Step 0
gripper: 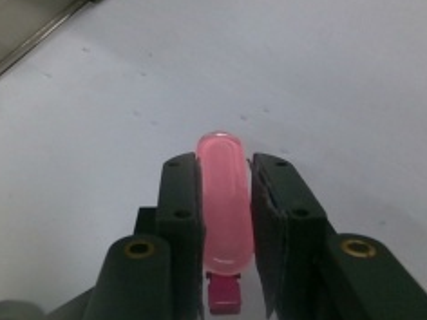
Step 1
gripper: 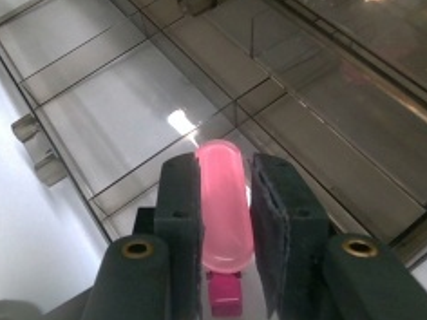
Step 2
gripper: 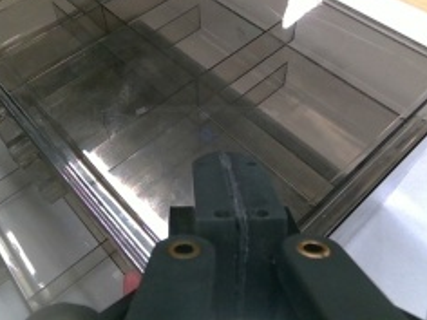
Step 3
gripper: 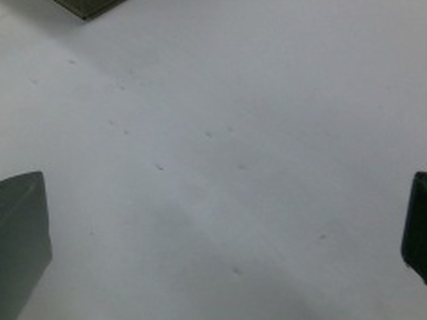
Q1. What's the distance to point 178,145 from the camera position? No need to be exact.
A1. around 175 mm

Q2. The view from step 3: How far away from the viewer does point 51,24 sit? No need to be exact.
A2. around 228 mm

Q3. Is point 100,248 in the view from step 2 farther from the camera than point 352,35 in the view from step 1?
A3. yes

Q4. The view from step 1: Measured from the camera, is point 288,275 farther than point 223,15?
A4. no

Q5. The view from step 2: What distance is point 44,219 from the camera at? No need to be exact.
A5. around 224 mm

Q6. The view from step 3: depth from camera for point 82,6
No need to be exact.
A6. around 220 mm

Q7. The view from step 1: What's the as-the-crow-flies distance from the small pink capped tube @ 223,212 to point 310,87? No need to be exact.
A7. around 50 mm

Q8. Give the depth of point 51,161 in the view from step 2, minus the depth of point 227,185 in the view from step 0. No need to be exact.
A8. 31 mm

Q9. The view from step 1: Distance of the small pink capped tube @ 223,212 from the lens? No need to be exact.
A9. around 90 mm

